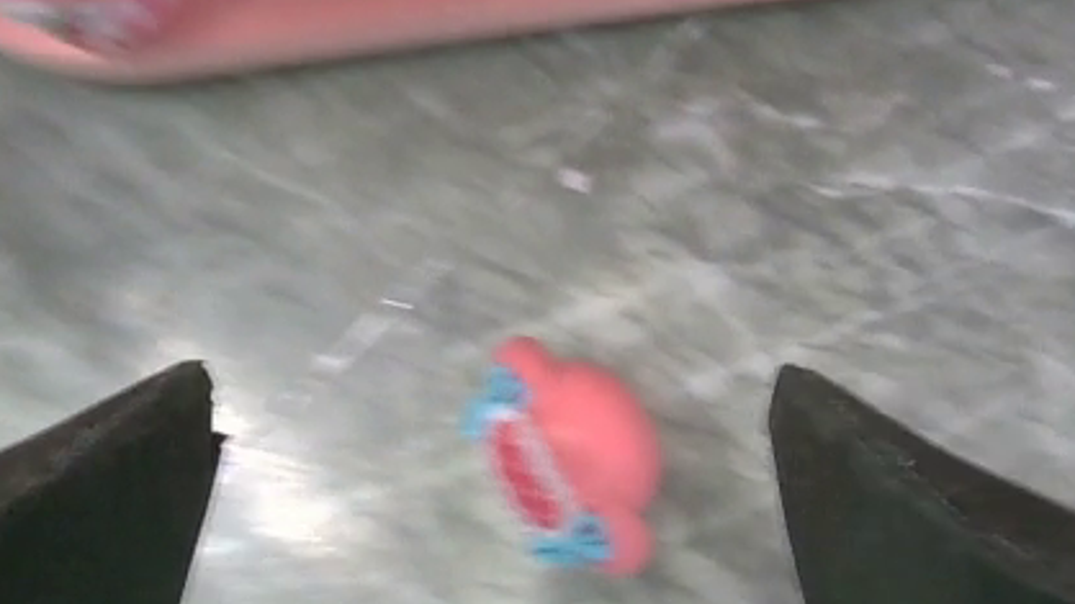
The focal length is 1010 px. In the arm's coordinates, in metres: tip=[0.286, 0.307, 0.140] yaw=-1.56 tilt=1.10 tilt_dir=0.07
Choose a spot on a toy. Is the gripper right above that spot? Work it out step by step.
Toy: pixel (567, 435)
Spot straight below the gripper: (547, 422)
Offset right in the picture ≈ 0.004 m
Offset up in the picture ≈ -0.003 m
Picture right, in the arm's axes = (cos(yaw), sin(yaw)) = (cos(-1.56), sin(-1.56)) = (0.011, -1.000)
Picture up, in the arm's axes = (-sin(yaw), cos(yaw)) = (1.000, 0.011)
Move = offset right × picture right + offset up × picture up = 0.004 × (0.011, -1.000) + (-0.003) × (1.000, 0.011) = (-0.003, -0.004) m
Target = tip + move = (0.286, 0.307) + (-0.003, -0.004) = (0.283, 0.303) m
Distance to move = √((-0.003)² + (-0.004)²) = 0.005 m
Lined up (within 0.02 m)? 0.005 < 0.02, so yes
